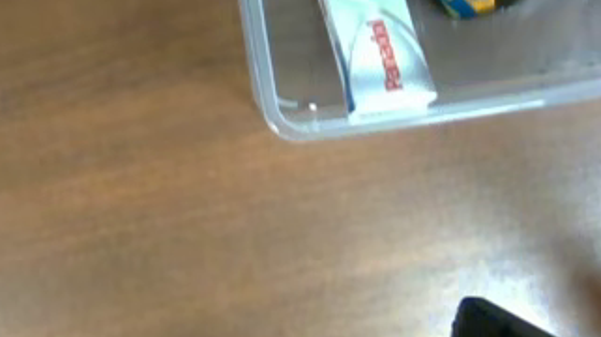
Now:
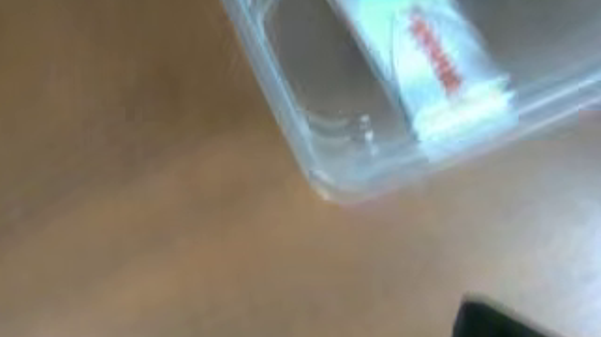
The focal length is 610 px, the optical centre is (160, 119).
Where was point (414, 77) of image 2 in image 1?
[366, 71]
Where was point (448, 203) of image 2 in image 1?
[360, 186]
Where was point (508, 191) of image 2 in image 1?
[409, 189]
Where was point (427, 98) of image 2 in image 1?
[370, 90]
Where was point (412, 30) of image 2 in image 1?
[373, 35]
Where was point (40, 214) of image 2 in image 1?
[17, 109]
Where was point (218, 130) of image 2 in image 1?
[190, 77]
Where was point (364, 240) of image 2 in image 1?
[285, 200]
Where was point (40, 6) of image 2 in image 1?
out of view
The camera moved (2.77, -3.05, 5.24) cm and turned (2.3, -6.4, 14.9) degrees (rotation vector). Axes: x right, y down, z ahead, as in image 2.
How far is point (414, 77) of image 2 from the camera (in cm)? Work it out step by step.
Match in image 1: (366, 71)
Lens distortion: small
Without the rotation = (366, 71) rotated by (-2.3, 6.4, -14.9) degrees = (426, 31)
Parallax in y = 31 - 77 = -46 px
Pixels from centre = 31 - 119 = -88 px
Depth = (focal length × move down - pixels from centre × move ahead) / parallax = (610 × (-3.05) - (-88) × 5.24) / (-46) = (-1860.5 - (-461.12)) / (-46) = -1399.38 / (-46) = 30.4 cm
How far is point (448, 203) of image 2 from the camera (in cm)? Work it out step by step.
Match in image 1: (360, 186)
Lens distortion: small
Without the rotation = (360, 186) rotated by (-2.3, 6.4, -14.9) degrees = (453, 149)
Parallax in y = 149 - 203 = -54 px
Pixels from centre = 149 - 119 = 30 px
Depth = (focal length × move down - pixels from centre × move ahead) / parallax = (610 × (-3.05) - 30 × 5.24) / (-54) = (-1860.5 - 157.2) / (-54) = -2017.7 / (-54) = 37.4 cm
